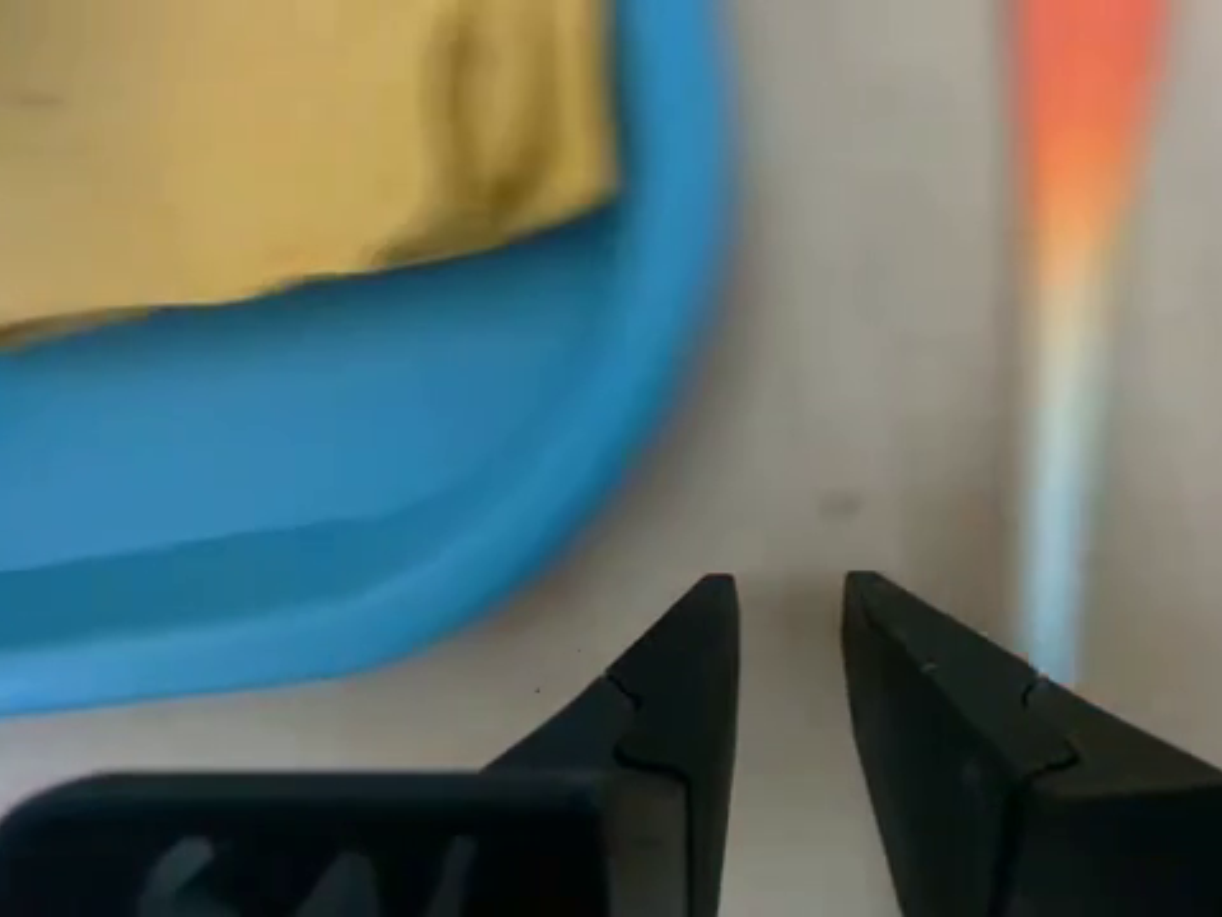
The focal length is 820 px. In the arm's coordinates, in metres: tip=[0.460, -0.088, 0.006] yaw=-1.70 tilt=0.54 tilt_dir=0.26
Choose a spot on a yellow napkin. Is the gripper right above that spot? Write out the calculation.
Yellow napkin: pixel (179, 151)
Spot straight below the gripper: (792, 602)
Gap right in the image ~ -0.091 m
Gap up in the image ~ 0.068 m
Image right, in the arm's axes = (cos(yaw), sin(yaw)) = (cos(-1.70), sin(-1.70)) = (-0.129, -0.992)
Image up, in the arm's axes = (-sin(yaw), cos(yaw)) = (0.992, -0.129)
Move = gap right * image right + gap up * image up = -0.091 * (-0.129, -0.992) + 0.068 * (0.992, -0.129) = (0.079, 0.081) m
New position = tip + move = (0.460, -0.088) + (0.079, 0.081) = (0.539, -0.007) m
Distance to move = sqrt(0.079**2 + 0.081**2) = 0.113 m
Lined up (within 0.02 m)? 0.113 >= 0.02, so no
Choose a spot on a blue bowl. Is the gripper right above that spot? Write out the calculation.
Blue bowl: pixel (225, 495)
Spot straight below the gripper: (792, 602)
Gap right in the image ~ -0.094 m
Gap up in the image ~ 0.016 m
Image right, in the arm's axes = (cos(yaw), sin(yaw)) = (cos(-1.70), sin(-1.70)) = (-0.129, -0.992)
Image up, in the arm's axes = (-sin(yaw), cos(yaw)) = (0.992, -0.129)
Move = gap right * image right + gap up * image up = -0.094 * (-0.129, -0.992) + 0.016 * (0.992, -0.129) = (0.028, 0.091) m
New position = tip + move = (0.460, -0.088) + (0.028, 0.091) = (0.488, 0.003) m
Distance to move = sqrt(0.028**2 + 0.091**2) = 0.095 m
Lined up (within 0.02 m)? 0.095 >= 0.02, so no
